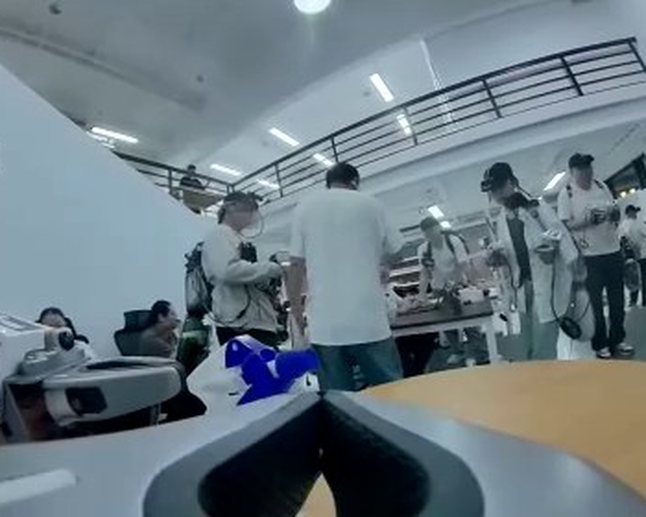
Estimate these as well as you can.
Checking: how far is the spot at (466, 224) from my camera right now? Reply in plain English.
From the lens, the spot at (466, 224) is about 5.45 meters away.
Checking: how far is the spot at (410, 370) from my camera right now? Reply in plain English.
From the lens, the spot at (410, 370) is about 2.26 meters away.
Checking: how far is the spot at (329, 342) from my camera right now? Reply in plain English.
From the lens, the spot at (329, 342) is about 1.29 meters away.
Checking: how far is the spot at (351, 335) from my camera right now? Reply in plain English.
From the lens, the spot at (351, 335) is about 1.27 meters away.
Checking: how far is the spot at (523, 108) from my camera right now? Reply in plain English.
From the lens, the spot at (523, 108) is about 3.39 meters away.
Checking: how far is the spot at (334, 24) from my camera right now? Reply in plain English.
From the lens, the spot at (334, 24) is about 4.15 meters away.
